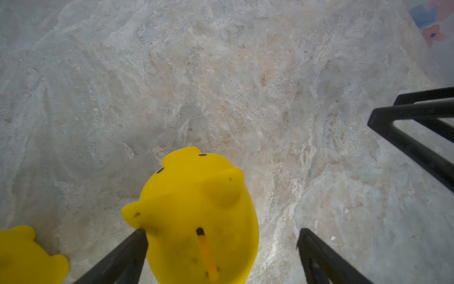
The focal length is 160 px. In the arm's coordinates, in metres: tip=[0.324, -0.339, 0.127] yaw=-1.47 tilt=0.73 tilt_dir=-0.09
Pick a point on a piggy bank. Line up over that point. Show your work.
Piggy bank: at (193, 210)
Going straight down, the gripper lands at: (209, 209)
Error right in the image: about -0.019 m
Error up in the image: about 0.012 m
Image right, in the arm's axes = (cos(yaw), sin(yaw)) = (cos(-1.47), sin(-1.47)) = (0.101, -0.995)
Image up, in the arm's axes = (-sin(yaw), cos(yaw)) = (0.995, 0.101)
Move = error right * image right + error up * image up = -0.019 * (0.101, -0.995) + 0.012 * (0.995, 0.101) = (0.010, 0.020) m
Goal = tip + move = (0.324, -0.339) + (0.010, 0.020) = (0.334, -0.319) m
Distance to move = sqrt(0.010^2 + 0.020^2) = 0.022 m
Already lined up (within 0.02 m)? 0.022 >= 0.02, so no
